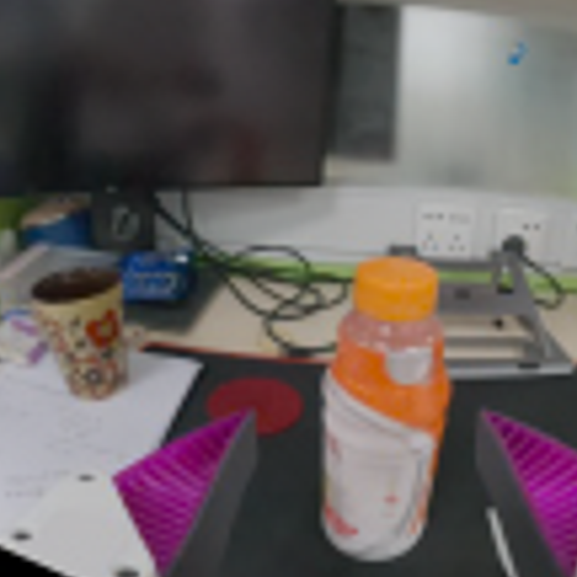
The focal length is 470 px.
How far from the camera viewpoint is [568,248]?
0.616 meters

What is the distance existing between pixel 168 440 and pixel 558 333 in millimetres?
475

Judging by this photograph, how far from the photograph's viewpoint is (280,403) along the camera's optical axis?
1.424 feet

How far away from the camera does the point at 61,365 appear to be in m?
0.390

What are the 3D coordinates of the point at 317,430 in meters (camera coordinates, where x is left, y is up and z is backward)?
(-0.023, -0.125, -0.398)

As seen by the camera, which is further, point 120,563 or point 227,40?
point 227,40

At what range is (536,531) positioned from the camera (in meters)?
0.078

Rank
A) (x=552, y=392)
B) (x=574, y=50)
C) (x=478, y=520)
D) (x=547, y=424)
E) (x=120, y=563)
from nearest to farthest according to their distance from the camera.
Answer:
(x=120, y=563) → (x=478, y=520) → (x=547, y=424) → (x=552, y=392) → (x=574, y=50)

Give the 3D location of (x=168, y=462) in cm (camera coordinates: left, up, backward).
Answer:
(3.3, -4.7, -11.6)

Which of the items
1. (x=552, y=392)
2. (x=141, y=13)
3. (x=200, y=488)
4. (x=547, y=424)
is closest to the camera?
(x=200, y=488)

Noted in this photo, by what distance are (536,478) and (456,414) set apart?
329mm

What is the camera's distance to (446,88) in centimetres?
57.5

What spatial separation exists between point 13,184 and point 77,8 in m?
0.245

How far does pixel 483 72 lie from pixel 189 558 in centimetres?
65.8

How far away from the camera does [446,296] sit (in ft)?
1.800

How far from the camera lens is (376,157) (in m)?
0.628

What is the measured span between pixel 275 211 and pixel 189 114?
197 mm

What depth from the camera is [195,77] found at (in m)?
0.525

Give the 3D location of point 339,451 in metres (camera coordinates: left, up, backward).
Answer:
(-0.025, -0.089, -0.241)

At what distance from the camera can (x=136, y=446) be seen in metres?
0.355

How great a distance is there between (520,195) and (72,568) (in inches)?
26.99

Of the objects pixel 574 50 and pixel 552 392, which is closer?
pixel 552 392

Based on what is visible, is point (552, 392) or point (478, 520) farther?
point (552, 392)
